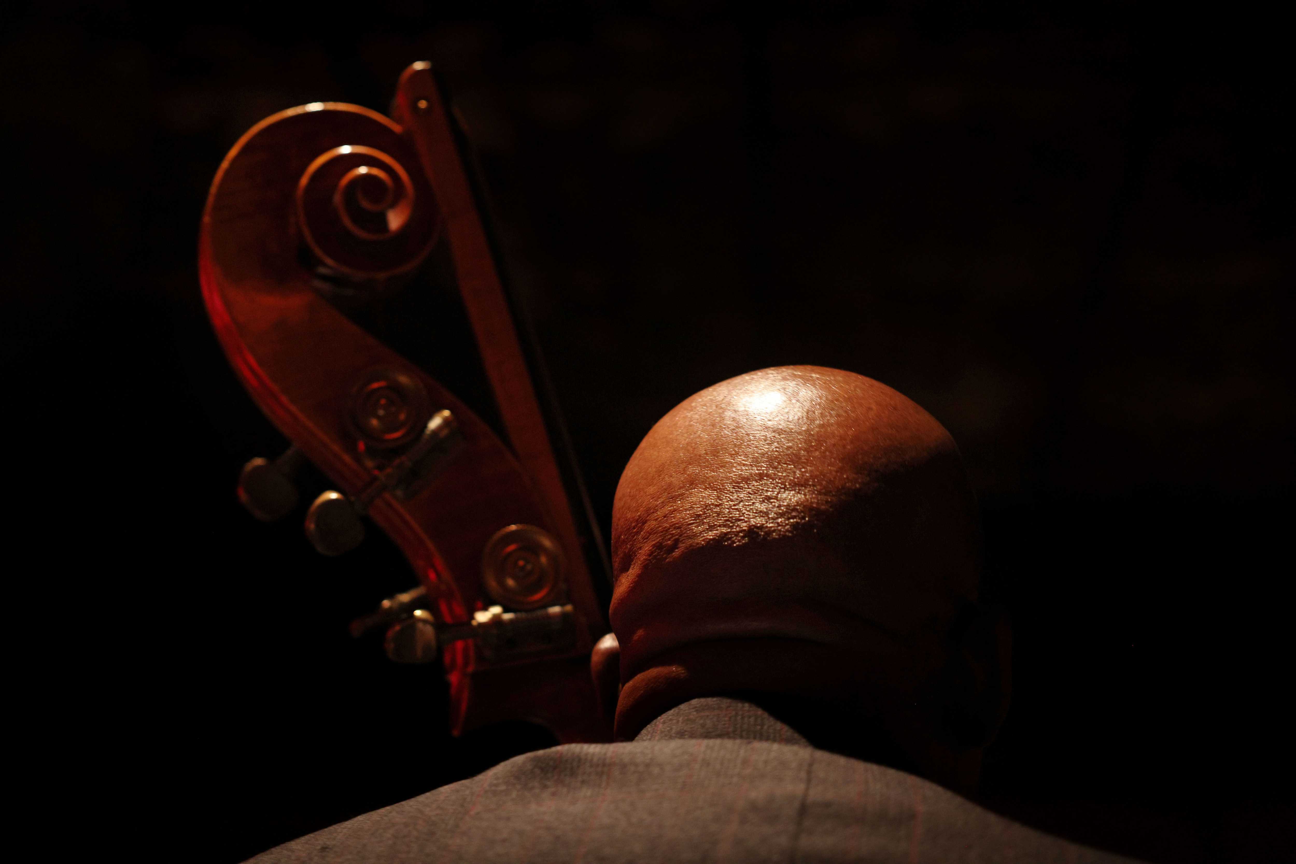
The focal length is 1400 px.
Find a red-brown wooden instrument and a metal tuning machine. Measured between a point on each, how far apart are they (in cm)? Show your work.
Red-brown wooden instrument: pixel (390, 406), depth ≈ 64.6 cm
Metal tuning machine: pixel (395, 477), depth ≈ 63.8 cm
Offset across the image ≈ 3.3 cm
Depth offset = 64.6 - 63.8 = 0.8 cm
Total distance = √(offset across the image² + depth offset²) = √(3.3² + 0.8²) = 3.4 cm
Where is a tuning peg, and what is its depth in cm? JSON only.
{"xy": [484, 631], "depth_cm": 63.2}
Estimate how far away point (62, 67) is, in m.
0.719
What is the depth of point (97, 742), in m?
0.735
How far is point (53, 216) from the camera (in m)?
0.727
